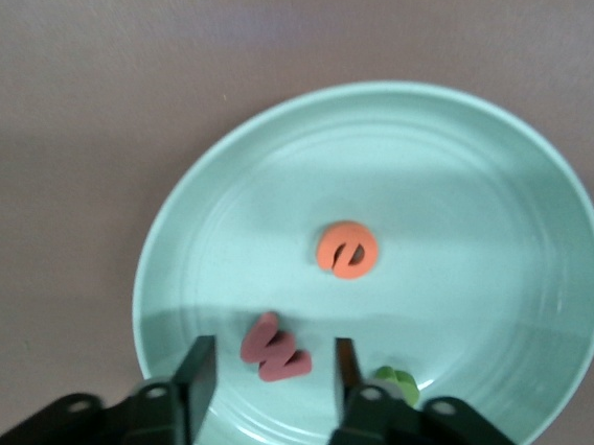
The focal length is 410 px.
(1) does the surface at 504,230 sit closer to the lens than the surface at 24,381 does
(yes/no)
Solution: yes
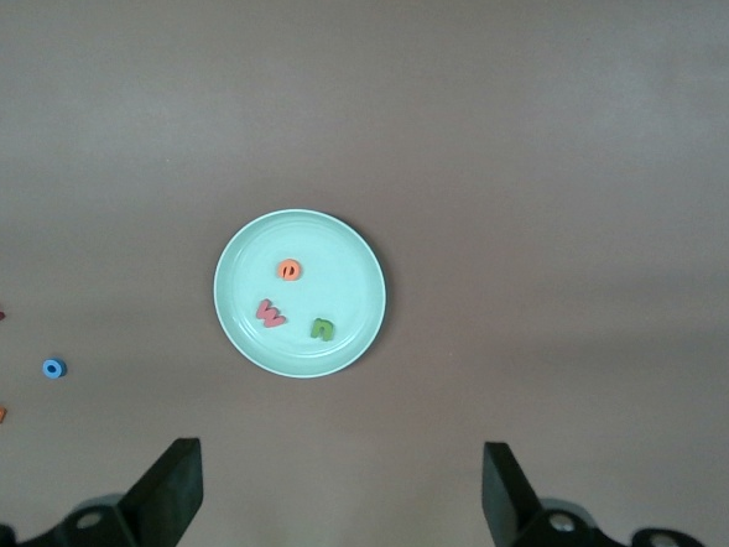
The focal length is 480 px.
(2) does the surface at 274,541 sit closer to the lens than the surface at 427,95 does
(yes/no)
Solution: no
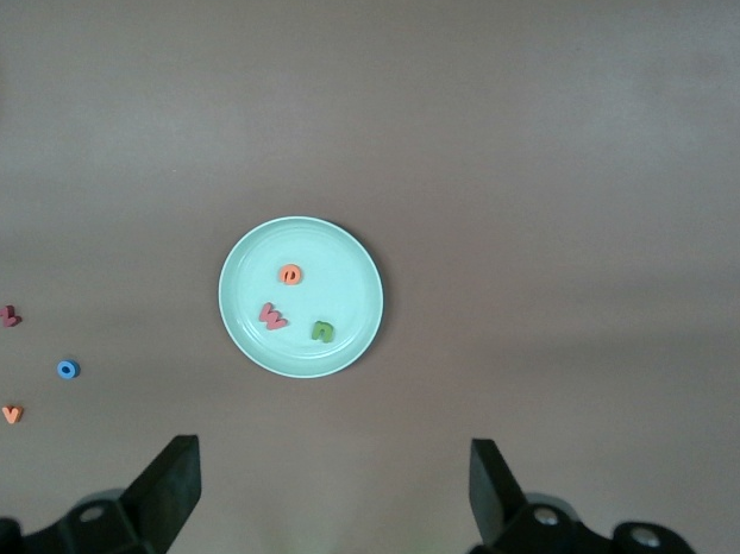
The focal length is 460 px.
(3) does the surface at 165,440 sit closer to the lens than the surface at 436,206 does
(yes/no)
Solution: no
